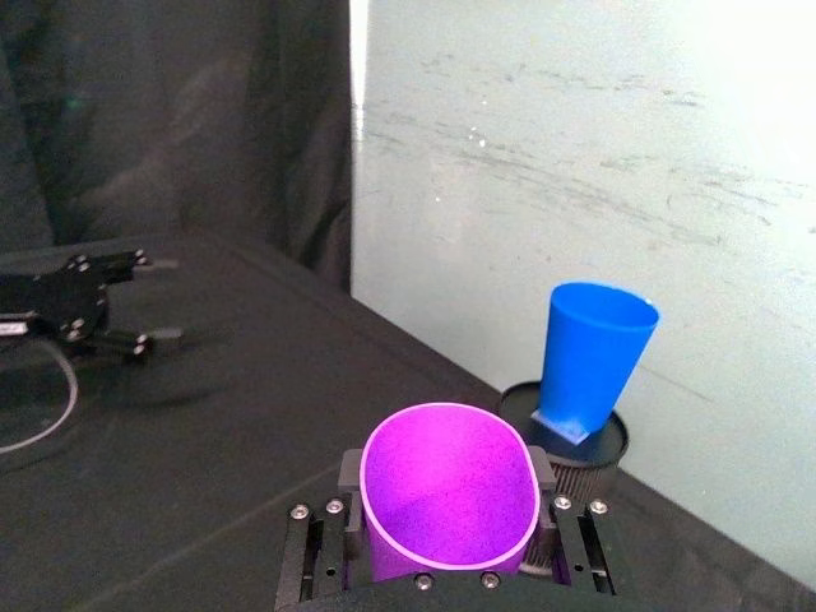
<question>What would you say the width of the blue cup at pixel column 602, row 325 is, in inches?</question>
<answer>2.0</answer>
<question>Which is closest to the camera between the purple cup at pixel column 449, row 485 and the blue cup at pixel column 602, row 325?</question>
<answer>purple cup</answer>
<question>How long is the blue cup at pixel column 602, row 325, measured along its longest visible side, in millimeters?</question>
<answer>99</answer>
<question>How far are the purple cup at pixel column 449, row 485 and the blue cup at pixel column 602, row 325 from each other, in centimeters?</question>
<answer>15.0</answer>
